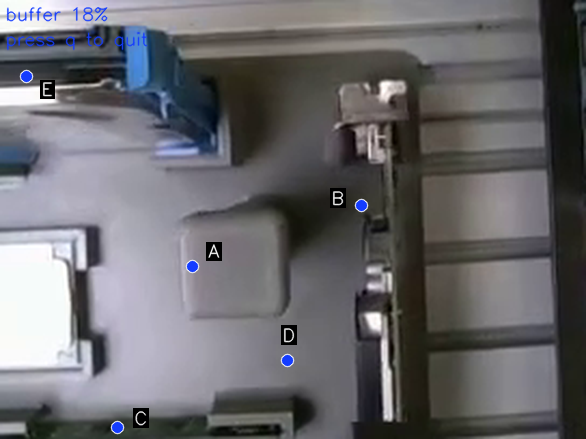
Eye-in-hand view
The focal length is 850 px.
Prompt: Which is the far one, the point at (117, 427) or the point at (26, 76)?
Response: The point at (117, 427)

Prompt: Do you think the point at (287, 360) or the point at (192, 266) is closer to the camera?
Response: The point at (192, 266)

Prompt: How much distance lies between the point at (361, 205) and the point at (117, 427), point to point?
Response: 14.2 cm

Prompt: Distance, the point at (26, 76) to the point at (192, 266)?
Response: 6.6 cm

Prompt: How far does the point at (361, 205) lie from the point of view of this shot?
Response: 36.6 cm

